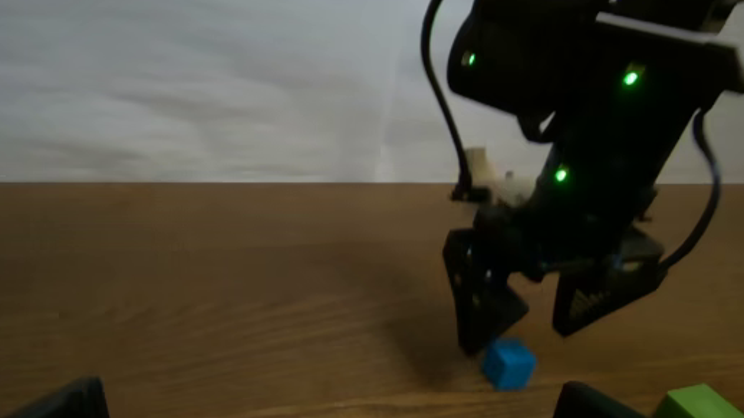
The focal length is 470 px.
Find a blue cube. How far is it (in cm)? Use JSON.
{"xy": [509, 365], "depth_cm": 34.1}
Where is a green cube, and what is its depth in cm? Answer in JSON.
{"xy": [697, 415], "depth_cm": 18.0}
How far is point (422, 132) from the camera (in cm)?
66.0
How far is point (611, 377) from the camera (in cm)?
37.5
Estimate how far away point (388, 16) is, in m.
0.571
